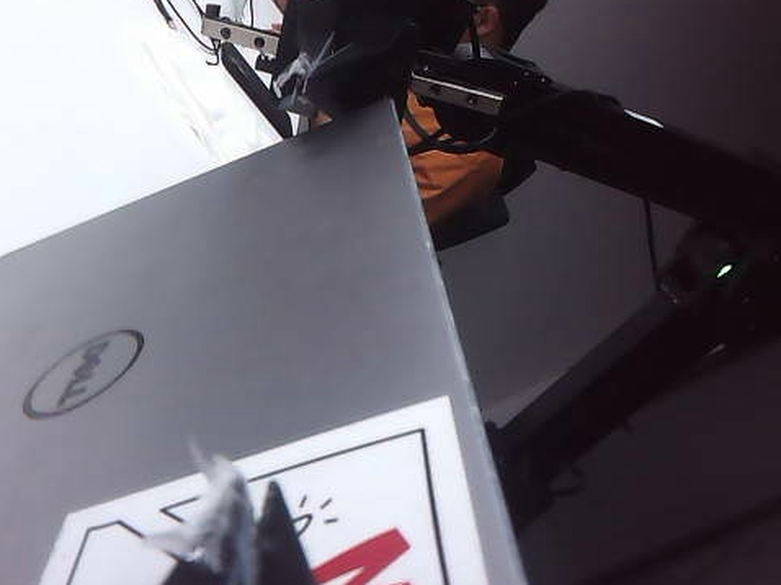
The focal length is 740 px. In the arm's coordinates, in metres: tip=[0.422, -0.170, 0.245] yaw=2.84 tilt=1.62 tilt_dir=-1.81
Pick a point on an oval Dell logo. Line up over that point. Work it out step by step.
Oval Dell logo: pixel (84, 375)
Going straight down, the gripper lands: below the picture
Gap right in the picture ≈ 0.009 m
Gap up in the picture ≈ 0.118 m
Picture right, in the arm's axes = (cos(yaw), sin(yaw)) = (cos(2.84), sin(2.84)) = (-0.955, 0.297)
Picture up, in the arm's axes = (-sin(yaw), cos(yaw)) = (-0.297, -0.955)
Move = gap right * picture right + gap up * picture up = 0.009 * (-0.955, 0.297) + 0.118 * (-0.297, -0.955) = (-0.044, -0.110) m
Goal = tip + move = (0.422, -0.170) + (-0.044, -0.110) = (0.378, -0.280) m
Distance to move = sqrt((-0.044)^2 + (-0.110)^2) = 0.118 m
Lined up to begin with (within 0.02 m)? 0.118 >= 0.02, so no
